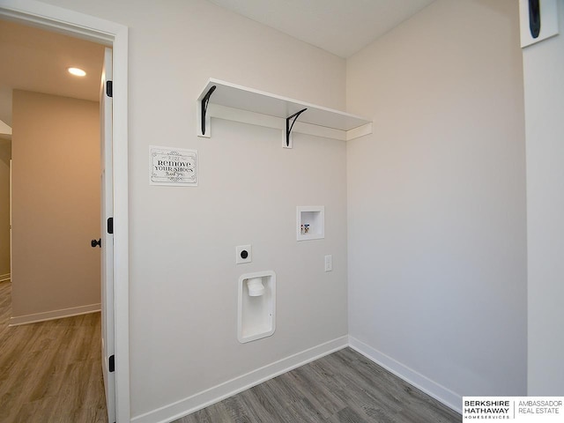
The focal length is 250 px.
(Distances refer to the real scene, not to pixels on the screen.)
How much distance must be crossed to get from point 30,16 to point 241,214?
1.44 metres

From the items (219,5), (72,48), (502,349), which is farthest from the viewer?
(72,48)

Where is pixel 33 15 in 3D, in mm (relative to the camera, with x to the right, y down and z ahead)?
(-1186, -934, 1175)

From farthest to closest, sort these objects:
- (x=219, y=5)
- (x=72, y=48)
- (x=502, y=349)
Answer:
(x=72, y=48) → (x=219, y=5) → (x=502, y=349)

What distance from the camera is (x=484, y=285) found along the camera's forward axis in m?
1.43

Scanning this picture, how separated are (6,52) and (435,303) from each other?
12.9 ft

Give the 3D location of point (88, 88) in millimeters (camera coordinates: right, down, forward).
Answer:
(-2205, -1402, 2811)

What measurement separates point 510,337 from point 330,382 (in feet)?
3.77

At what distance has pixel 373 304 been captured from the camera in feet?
6.82

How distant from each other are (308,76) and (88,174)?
300 centimetres

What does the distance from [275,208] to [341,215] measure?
2.32 feet

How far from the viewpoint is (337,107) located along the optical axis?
2.22 m

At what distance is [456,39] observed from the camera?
152 cm

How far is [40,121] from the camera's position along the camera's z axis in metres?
2.90

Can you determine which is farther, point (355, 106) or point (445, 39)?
point (355, 106)

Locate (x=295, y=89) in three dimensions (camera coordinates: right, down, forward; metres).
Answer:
(0.11, -0.98, 1.98)

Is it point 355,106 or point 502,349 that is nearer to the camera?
point 502,349

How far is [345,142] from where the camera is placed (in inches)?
89.7

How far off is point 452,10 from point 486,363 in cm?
214

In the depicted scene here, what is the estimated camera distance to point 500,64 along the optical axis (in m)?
1.35

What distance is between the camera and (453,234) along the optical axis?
5.14 ft

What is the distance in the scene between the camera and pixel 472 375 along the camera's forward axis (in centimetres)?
147

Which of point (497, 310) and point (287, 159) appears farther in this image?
point (287, 159)
